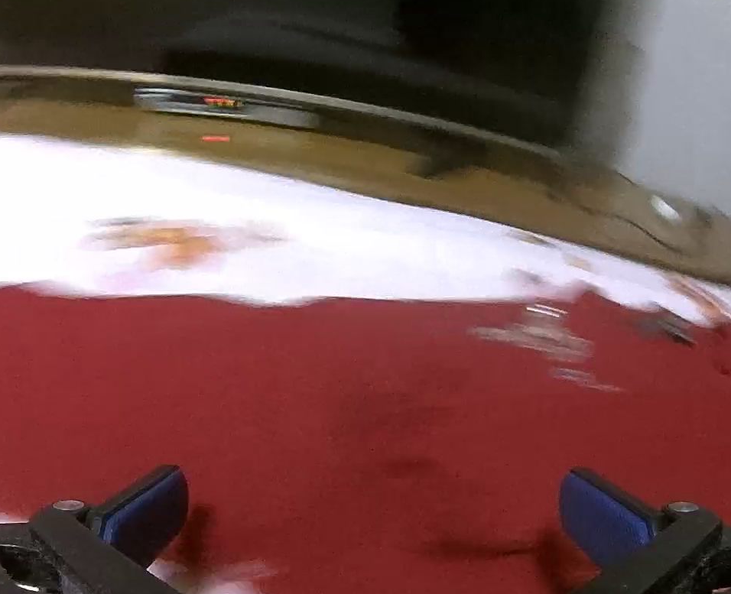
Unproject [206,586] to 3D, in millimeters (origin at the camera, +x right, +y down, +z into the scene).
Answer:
(-42, 75, 134)

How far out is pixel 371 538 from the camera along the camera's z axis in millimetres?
158

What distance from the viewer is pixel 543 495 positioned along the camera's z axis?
0.186 meters

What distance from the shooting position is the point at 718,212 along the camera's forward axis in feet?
3.300

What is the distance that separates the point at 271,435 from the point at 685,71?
1111 millimetres

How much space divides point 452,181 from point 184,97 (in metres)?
0.428

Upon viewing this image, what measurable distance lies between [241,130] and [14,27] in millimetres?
468

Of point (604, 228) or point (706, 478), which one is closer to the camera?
point (706, 478)

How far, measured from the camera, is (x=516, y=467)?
0.649ft

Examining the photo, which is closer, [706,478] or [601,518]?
[601,518]

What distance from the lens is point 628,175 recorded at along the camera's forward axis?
3.478ft

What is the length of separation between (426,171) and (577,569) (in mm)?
663

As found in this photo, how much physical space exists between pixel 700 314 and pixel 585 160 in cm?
67.5

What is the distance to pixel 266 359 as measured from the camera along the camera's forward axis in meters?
0.222

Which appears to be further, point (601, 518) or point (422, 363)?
point (422, 363)

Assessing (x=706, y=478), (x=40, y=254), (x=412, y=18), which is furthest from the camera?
(x=412, y=18)

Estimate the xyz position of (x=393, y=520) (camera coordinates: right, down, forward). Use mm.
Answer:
(8, 67, 166)

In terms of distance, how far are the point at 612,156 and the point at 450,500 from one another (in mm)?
1042

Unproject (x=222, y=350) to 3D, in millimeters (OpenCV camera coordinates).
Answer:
(-56, 21, 221)

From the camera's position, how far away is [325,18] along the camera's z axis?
0.753 meters

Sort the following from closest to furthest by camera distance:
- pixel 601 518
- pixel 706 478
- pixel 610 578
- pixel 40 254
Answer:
1. pixel 610 578
2. pixel 601 518
3. pixel 706 478
4. pixel 40 254

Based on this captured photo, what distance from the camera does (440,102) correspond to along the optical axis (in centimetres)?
80.2

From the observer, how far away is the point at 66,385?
0.602ft
